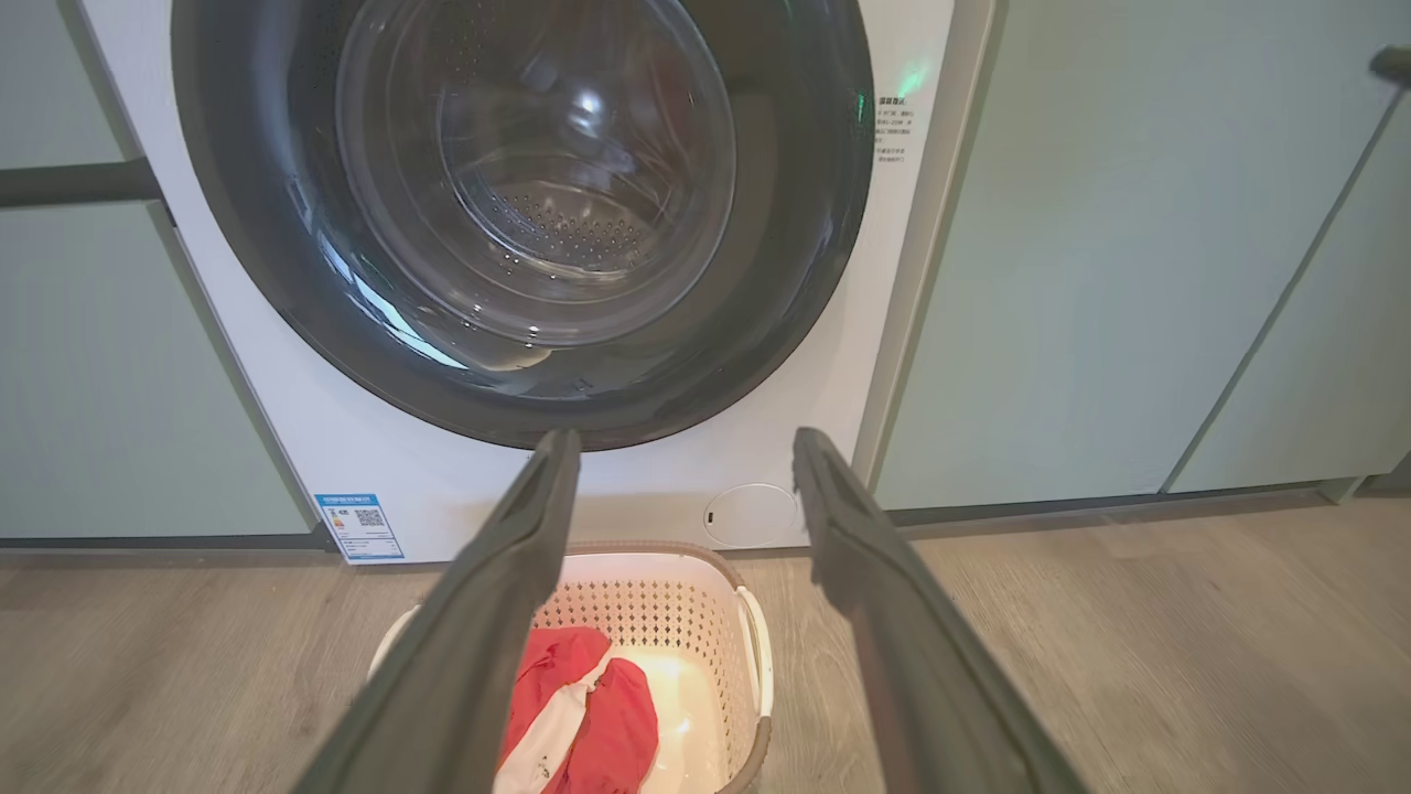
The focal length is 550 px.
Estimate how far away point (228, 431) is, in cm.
53.2
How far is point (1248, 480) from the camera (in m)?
0.71
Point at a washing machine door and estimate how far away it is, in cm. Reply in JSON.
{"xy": [794, 221], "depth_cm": 41.5}
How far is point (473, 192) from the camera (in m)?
0.44
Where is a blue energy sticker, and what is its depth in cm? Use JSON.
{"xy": [359, 527], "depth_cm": 61.3}
